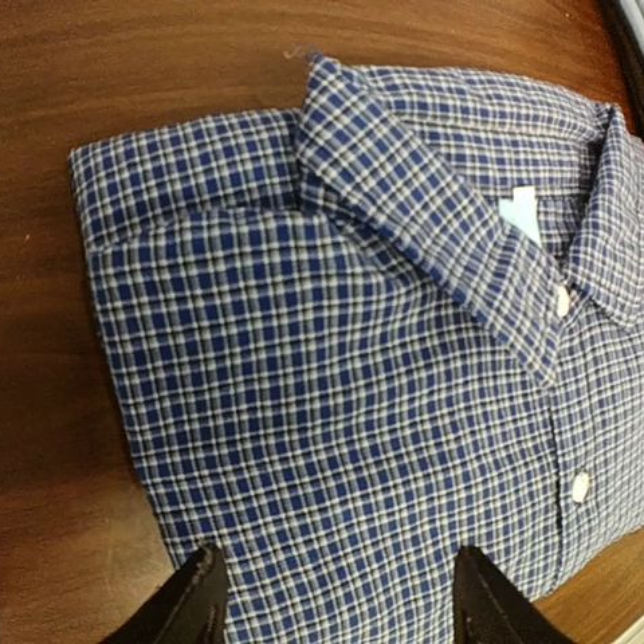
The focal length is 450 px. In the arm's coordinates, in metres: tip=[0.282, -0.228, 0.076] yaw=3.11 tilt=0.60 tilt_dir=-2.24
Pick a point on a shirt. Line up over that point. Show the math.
Shirt: at (369, 381)
Going straight down, the gripper lands at: (292, 517)
Offset right in the picture ≈ 0.024 m
Offset up in the picture ≈ 0.041 m
Picture right, in the arm's axes = (cos(yaw), sin(yaw)) = (cos(3.11), sin(3.11)) = (-1.000, 0.032)
Picture up, in the arm's axes = (-sin(yaw), cos(yaw)) = (-0.032, -1.000)
Move = offset right × picture right + offset up × picture up = 0.024 × (-1.000, 0.032) + 0.041 × (-0.032, -1.000) = (-0.025, -0.040) m
Target = tip + move = (0.282, -0.228) + (-0.025, -0.040) = (0.257, -0.268) m
Length of the move = √((-0.025)² + (-0.040)²) = 0.047 m
Lined up already (within 0.02 m)? 0.047 ≥ 0.02, so no
